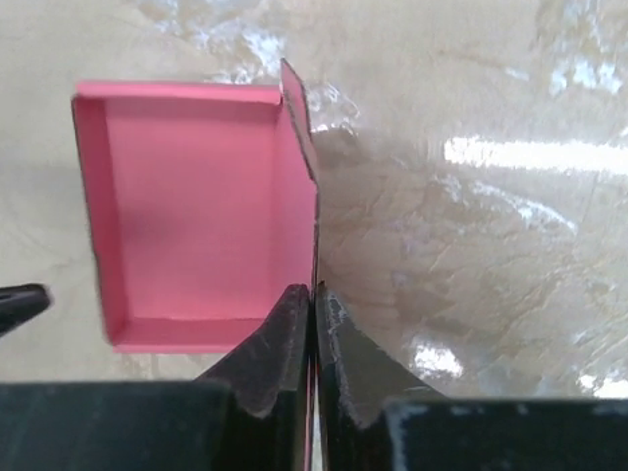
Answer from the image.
camera range to the paper box located at (199, 218) - 25.0 cm
distance to the spot at pixel (26, 373) minus distance to the spot at pixel (593, 103) - 11.1 cm
depth at the spot at pixel (556, 330) - 24.1 cm
